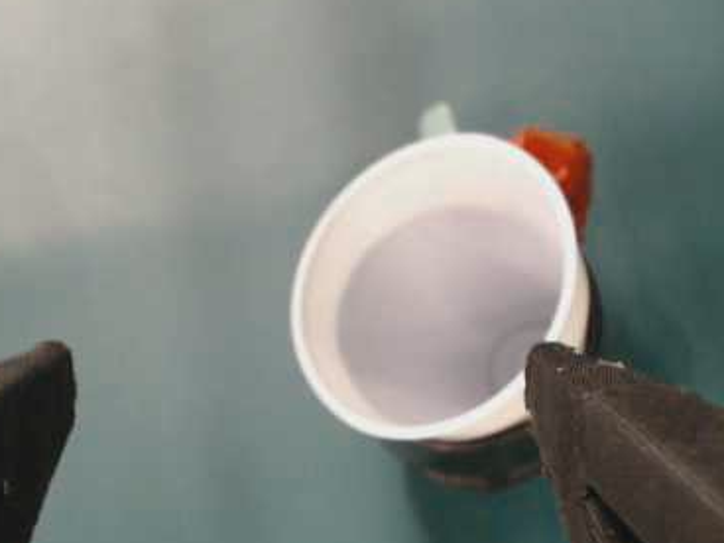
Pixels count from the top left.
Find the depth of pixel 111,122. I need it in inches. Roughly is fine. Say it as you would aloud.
eighteen inches
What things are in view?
A cup, a reddish-orange object, a pale object, gripper fingers, a teal surface
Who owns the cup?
I can't tell from the photo who owns it.
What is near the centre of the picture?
It is a round, open cup with a white rim.
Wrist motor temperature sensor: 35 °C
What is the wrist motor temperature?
35 °C
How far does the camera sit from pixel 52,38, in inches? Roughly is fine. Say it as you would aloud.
nineteen inches
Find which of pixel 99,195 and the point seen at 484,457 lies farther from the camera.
pixel 99,195
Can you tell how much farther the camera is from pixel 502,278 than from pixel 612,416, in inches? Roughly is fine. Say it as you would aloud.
eleven inches
